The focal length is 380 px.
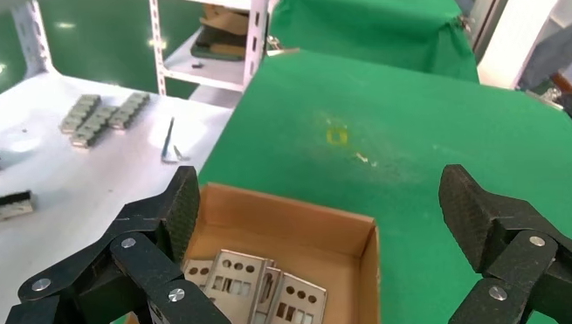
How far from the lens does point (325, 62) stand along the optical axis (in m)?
0.75

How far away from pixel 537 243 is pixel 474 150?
0.53m

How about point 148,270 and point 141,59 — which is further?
point 141,59

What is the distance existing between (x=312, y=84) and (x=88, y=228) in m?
0.42

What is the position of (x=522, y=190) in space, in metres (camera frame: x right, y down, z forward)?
(0.328, 0.040, 0.519)

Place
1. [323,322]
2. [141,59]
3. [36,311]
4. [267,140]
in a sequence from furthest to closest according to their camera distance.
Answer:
[141,59], [267,140], [323,322], [36,311]

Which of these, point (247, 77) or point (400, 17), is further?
point (400, 17)

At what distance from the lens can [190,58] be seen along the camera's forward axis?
5.370 ft

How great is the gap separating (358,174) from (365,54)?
2.674 feet

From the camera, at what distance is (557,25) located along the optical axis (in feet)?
9.17

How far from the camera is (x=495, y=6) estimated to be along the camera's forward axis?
156.0cm

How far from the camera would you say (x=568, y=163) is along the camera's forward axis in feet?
1.91

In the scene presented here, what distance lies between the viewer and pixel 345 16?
3.859 ft

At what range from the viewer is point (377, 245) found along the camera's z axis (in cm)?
35.1

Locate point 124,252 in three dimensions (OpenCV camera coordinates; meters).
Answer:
(-0.044, 0.025, 0.104)

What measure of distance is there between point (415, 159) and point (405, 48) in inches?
31.34

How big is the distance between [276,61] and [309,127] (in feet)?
0.72

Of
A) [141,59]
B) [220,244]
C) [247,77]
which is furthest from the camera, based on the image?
[141,59]

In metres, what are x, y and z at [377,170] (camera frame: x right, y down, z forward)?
(0.124, 0.012, 0.514)

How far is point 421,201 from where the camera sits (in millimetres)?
479

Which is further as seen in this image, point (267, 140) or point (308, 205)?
point (267, 140)

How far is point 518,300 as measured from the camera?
0.08 meters

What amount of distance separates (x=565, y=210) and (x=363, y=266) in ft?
1.06
